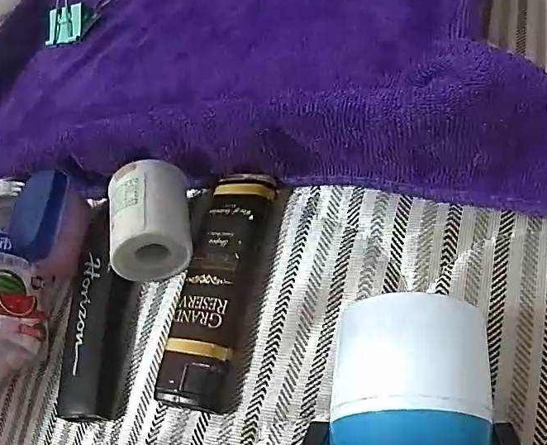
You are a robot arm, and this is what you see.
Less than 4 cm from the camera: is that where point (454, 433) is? no
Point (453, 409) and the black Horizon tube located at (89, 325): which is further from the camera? black Horizon tube located at (89, 325)
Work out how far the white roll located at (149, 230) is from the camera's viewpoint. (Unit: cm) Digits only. 15.7
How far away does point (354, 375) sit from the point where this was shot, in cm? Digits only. 9.7
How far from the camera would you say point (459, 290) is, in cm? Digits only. 13.5
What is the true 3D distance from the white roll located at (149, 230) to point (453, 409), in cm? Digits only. 10.7
